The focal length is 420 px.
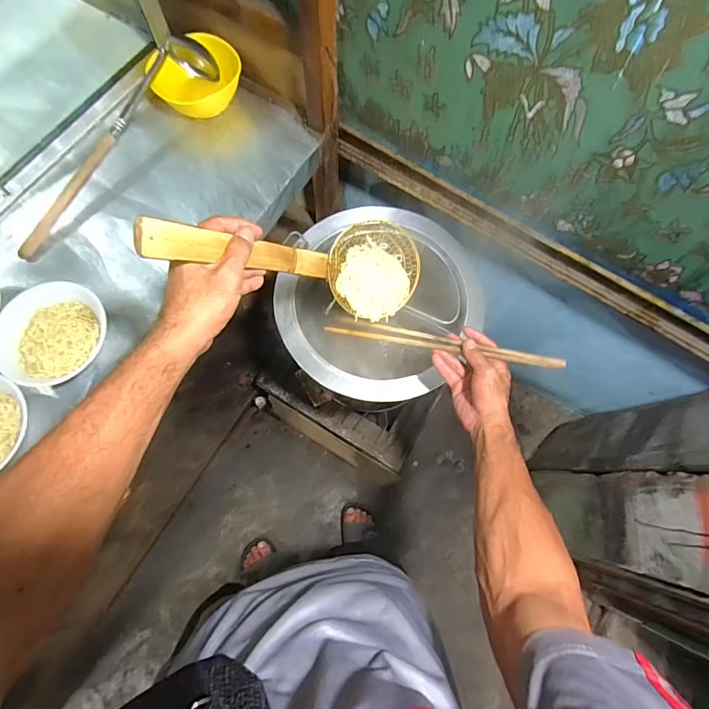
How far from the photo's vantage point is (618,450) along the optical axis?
3.126 feet

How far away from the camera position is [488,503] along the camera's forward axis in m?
0.485

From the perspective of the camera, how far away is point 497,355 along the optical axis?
0.637 m

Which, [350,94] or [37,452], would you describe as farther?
[350,94]

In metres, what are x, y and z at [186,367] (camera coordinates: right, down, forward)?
(-0.149, 0.012, 0.369)

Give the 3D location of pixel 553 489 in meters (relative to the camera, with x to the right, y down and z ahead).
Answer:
(0.520, 0.353, 1.088)

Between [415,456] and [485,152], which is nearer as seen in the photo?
[485,152]

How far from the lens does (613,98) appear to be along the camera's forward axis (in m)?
0.519

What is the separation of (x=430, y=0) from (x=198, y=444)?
1.139m

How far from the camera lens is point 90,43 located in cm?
91.0

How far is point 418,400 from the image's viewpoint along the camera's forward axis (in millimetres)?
1104

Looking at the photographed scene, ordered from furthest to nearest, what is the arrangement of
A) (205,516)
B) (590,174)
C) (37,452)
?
(205,516) → (590,174) → (37,452)

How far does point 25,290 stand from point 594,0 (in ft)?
2.692

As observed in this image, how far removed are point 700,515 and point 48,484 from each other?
2.903 feet

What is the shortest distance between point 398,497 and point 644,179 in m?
1.068

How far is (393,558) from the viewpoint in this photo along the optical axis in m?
1.279

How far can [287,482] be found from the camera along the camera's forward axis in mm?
1389

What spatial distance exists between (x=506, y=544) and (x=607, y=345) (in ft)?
2.510

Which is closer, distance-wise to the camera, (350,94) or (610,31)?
(610,31)

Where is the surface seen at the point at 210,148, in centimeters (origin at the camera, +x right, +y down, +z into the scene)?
(-27.2, -38.8, 78.6)

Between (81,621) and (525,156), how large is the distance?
1470mm

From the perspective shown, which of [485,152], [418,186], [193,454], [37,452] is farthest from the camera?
[193,454]

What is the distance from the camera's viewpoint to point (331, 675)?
12.33 inches
